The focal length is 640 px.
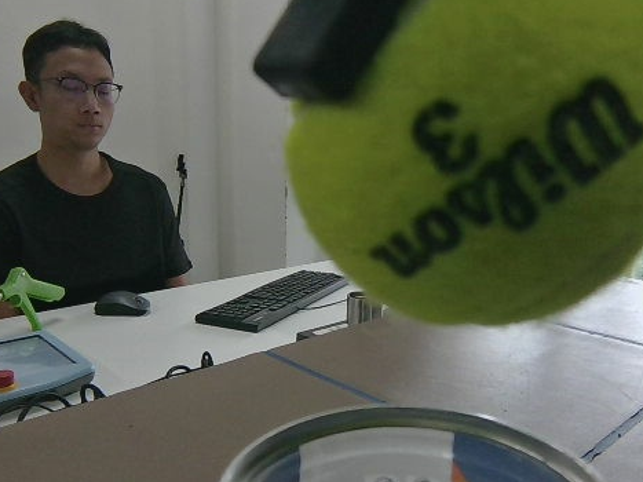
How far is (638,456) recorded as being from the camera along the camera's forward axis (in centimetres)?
54.7

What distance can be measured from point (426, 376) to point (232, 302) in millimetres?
679

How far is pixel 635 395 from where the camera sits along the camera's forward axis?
0.677 metres

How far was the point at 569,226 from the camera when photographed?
12.8 cm

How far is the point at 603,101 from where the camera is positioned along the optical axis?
12.0cm

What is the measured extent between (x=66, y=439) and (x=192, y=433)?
108mm

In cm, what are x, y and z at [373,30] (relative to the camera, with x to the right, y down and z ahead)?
(1.0, -3.9, 12.1)

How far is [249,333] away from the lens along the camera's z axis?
1.180 m

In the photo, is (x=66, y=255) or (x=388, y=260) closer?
(x=388, y=260)

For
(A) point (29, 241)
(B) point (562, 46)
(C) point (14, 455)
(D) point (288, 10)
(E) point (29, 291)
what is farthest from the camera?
(A) point (29, 241)

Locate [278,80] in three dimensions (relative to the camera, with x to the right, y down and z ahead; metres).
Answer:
(-0.009, -0.033, 0.133)

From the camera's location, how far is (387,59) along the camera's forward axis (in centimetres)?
12.2

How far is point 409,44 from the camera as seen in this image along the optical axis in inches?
4.74

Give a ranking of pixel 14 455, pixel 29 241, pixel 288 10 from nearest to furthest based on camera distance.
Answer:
pixel 288 10, pixel 14 455, pixel 29 241

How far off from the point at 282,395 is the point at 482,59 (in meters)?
0.591

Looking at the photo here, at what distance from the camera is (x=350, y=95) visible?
4.97 inches

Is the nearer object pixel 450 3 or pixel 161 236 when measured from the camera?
pixel 450 3

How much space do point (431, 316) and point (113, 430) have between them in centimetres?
51.9

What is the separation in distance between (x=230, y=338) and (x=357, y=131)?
41.95 inches

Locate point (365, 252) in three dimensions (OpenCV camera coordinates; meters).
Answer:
(0.010, 0.003, 0.138)

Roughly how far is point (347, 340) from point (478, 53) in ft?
2.460

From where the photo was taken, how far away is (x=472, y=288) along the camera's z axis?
0.135 metres

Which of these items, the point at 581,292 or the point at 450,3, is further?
the point at 581,292
